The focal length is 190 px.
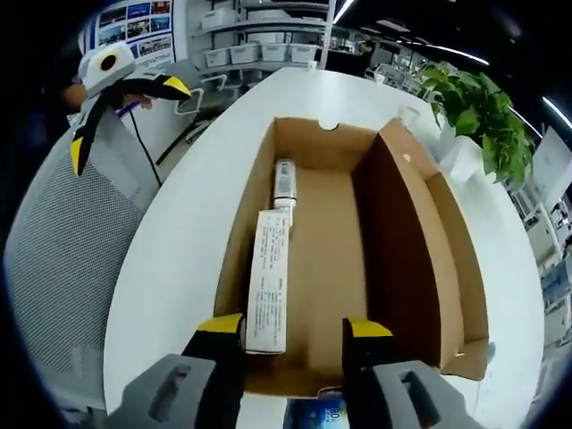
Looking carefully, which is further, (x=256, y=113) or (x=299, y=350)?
(x=256, y=113)

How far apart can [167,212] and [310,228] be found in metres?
0.212

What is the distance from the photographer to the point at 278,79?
0.685 m

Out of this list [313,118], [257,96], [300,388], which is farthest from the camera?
[257,96]

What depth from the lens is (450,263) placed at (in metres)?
0.206

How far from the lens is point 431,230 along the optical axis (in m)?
0.145

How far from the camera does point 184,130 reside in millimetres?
1662

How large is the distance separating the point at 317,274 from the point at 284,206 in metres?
0.087

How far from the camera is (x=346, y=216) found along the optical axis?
9.86 inches

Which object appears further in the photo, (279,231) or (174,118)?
(174,118)

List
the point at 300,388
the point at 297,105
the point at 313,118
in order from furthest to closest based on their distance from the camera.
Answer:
the point at 297,105
the point at 313,118
the point at 300,388

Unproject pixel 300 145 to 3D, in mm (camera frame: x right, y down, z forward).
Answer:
(9, -126, 259)

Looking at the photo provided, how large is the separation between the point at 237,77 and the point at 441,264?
9.981 feet

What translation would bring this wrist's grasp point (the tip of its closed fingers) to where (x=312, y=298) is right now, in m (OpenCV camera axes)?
(0.007, 0.017, 0.061)

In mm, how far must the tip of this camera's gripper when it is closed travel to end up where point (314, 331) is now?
63

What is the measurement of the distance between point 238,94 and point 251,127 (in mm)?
2037

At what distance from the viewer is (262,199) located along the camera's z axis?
0.213 metres

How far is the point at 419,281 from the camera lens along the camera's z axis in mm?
130

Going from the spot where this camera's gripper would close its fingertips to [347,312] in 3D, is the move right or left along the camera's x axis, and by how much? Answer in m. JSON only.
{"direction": "right", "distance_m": 0.045}

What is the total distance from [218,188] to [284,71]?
110.2cm

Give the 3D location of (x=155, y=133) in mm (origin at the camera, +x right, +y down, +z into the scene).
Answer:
(-1325, -920, 1254)

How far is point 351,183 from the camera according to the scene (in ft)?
0.945

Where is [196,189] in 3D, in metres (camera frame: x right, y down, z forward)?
(-0.154, -0.065, 0.263)

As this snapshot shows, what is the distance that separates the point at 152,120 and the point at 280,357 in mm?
1991

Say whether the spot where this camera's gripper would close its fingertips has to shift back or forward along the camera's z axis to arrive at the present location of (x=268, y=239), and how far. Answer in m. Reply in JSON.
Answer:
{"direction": "forward", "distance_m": 0.023}

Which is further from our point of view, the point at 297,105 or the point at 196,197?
the point at 297,105

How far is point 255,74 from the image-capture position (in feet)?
6.740
